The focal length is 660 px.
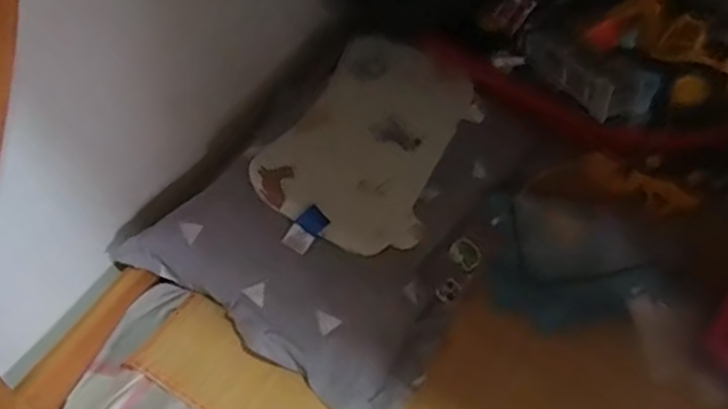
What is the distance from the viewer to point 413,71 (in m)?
1.162

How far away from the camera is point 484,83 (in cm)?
119.7

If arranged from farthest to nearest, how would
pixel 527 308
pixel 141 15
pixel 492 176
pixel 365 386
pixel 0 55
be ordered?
pixel 492 176
pixel 527 308
pixel 365 386
pixel 141 15
pixel 0 55

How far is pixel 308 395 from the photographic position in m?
0.935

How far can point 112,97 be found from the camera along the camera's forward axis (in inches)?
34.81

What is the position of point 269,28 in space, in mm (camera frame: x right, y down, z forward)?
(-147, -275, 1031)

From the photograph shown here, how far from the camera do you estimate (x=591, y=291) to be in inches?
41.13

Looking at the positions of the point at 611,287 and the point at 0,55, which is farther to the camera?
the point at 611,287

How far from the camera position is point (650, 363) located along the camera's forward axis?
3.224 ft

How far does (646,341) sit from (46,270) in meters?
0.893

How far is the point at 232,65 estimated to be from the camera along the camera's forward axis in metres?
1.016

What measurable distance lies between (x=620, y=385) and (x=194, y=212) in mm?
677

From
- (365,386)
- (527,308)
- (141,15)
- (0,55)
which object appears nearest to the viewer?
(0,55)

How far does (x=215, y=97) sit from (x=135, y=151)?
151mm

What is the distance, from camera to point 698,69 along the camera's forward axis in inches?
42.75

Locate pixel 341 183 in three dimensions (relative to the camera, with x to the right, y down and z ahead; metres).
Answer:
(-0.035, -0.032, 1.021)

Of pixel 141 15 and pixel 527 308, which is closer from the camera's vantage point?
pixel 141 15

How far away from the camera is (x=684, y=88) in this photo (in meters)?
1.106

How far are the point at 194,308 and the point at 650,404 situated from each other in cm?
68.5

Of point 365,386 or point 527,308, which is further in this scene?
point 527,308

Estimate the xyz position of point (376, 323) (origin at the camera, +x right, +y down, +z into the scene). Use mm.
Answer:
(19, 172, 960)

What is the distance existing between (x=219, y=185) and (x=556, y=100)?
0.611 meters

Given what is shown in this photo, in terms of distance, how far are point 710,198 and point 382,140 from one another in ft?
1.809
